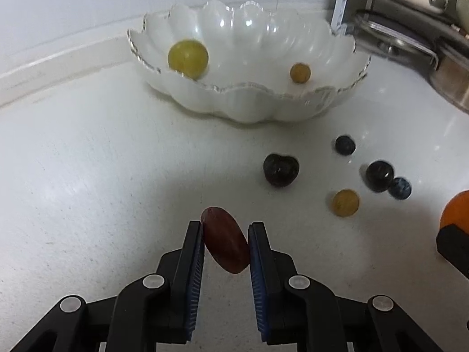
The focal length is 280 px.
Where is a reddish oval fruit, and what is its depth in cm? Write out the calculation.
Location: (225, 240)
Opposite edges: (204, 210), (245, 268)
Size in the image = √((245 − 204)² + (268 − 210)²) = 71 px
Physical size ≈ 3.2 cm
Distance = focal length × physical size / size in the image = 280 × 3.2 / 71 = 12.6 cm
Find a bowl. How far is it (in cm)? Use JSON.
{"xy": [252, 45], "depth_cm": 40.2}
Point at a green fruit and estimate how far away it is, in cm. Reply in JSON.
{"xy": [187, 56], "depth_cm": 29.9}
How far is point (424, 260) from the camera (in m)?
0.178
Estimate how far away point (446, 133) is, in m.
0.314
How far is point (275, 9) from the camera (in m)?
0.478
